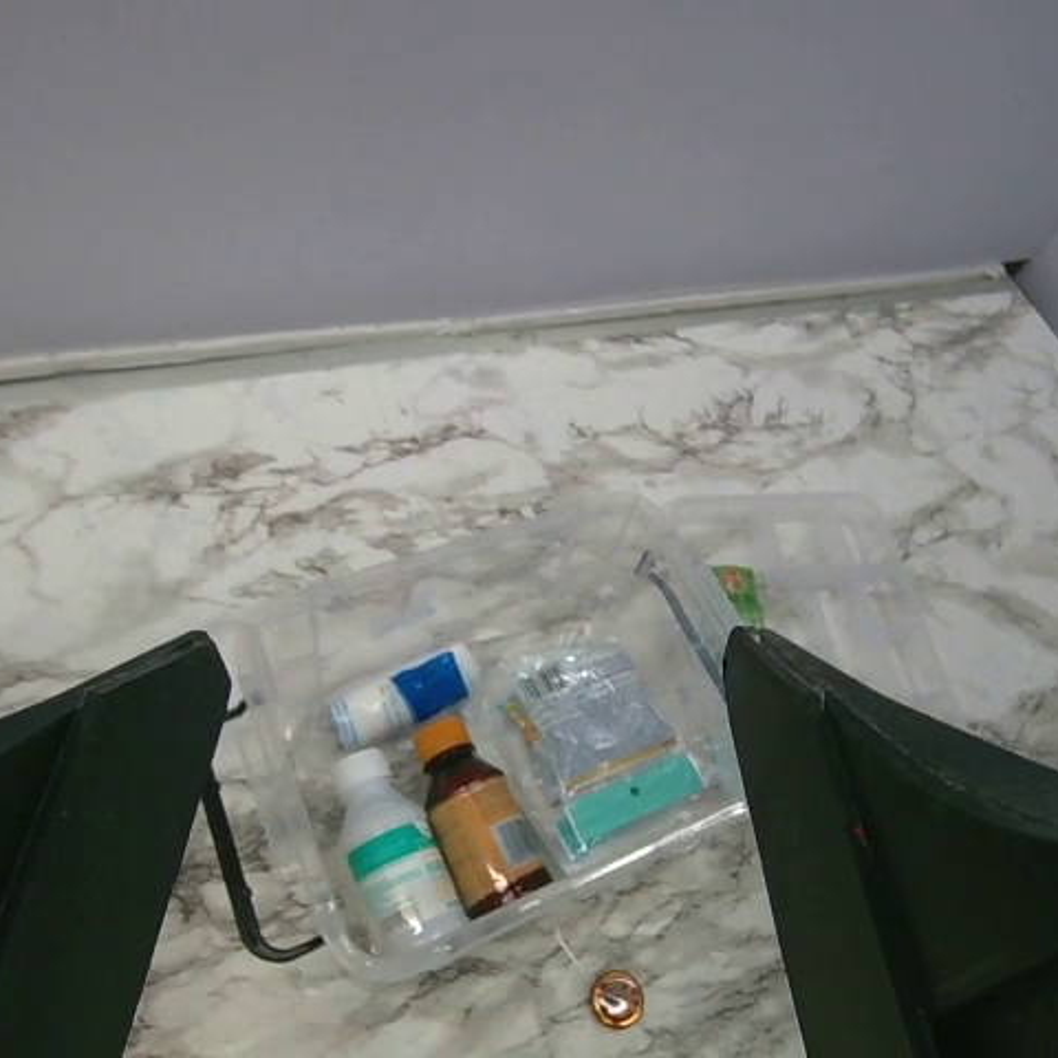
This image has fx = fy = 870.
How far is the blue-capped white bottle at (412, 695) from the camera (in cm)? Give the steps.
Actual size: about 8.2 cm
Endpoints: (335, 728), (478, 668)
Apparent size = sqrt((478 - 335)^2 + (728 - 668)^2) = 155 px
Depth = focal length * actual size / apparent size = 870 * 8.2 / 155 = 46.0 cm
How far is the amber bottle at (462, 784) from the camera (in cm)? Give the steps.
Actual size: about 9.6 cm
Endpoints: (436, 722), (512, 900)
Apparent size = sqrt((512 - 436)^2 + (900 - 722)^2) = 194 px
Depth = focal length * actual size / apparent size = 870 * 9.6 / 194 = 43.1 cm
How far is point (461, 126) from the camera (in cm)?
52.4
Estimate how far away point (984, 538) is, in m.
0.613
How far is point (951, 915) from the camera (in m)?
0.075
